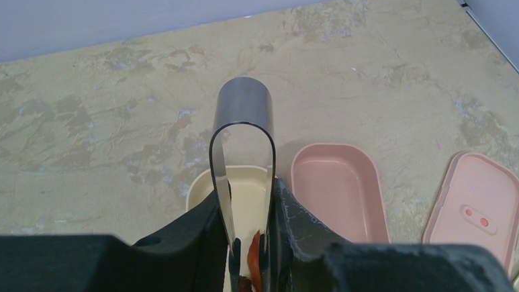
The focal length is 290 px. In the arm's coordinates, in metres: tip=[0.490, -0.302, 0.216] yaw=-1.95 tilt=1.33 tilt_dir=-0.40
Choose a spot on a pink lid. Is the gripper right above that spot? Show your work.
Pink lid: at (475, 218)
Where the gripper would land: (240, 239)
Error right in the image ≈ 0.294 m
Error up in the image ≈ 0.030 m
Image right, in the arm's axes = (cos(yaw), sin(yaw)) = (cos(-1.95), sin(-1.95)) = (-0.370, -0.929)
Image up, in the arm's axes = (-sin(yaw), cos(yaw)) = (0.929, -0.370)
Move = error right × image right + error up × image up = 0.294 × (-0.370, -0.929) + 0.030 × (0.929, -0.370) = (-0.081, -0.284) m
Goal = tip + move = (0.490, -0.302) + (-0.081, -0.284) = (0.409, -0.586) m
Distance to move = √((-0.081)² + (-0.284)²) = 0.295 m
Lined up (within 0.02 m)? 0.295 ≥ 0.02, so no
